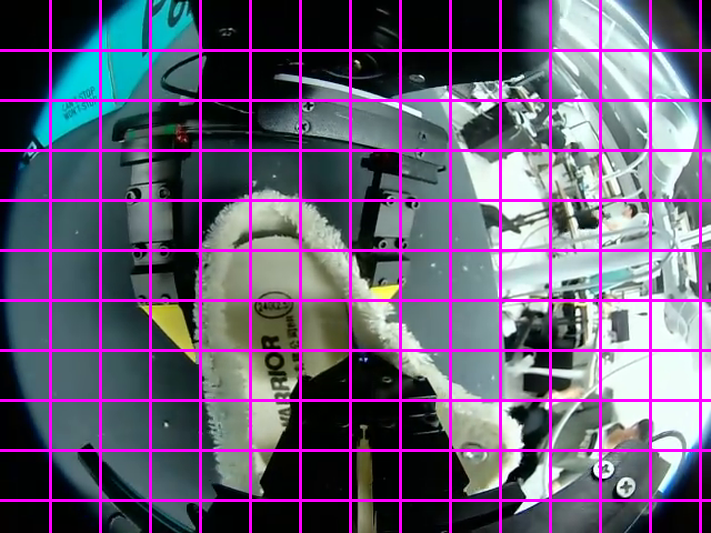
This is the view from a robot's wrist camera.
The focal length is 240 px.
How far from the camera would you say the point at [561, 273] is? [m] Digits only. 0.666
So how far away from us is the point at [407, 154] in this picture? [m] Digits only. 0.079
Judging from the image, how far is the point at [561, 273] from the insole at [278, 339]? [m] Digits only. 0.986
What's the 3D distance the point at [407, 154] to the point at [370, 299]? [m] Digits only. 0.060
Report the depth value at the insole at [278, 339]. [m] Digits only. 0.096
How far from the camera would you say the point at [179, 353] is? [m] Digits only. 0.089
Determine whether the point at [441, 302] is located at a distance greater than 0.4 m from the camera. no
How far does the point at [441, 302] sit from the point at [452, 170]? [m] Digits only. 0.162
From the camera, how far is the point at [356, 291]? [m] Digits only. 0.099
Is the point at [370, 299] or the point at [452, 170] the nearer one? point at [370, 299]
